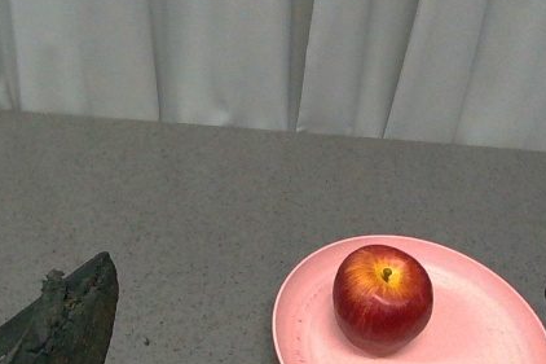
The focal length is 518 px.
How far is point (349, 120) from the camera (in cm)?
73.4
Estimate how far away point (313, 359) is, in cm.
41.1
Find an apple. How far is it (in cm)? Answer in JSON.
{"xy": [383, 298], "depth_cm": 38.7}
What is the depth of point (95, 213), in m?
0.563
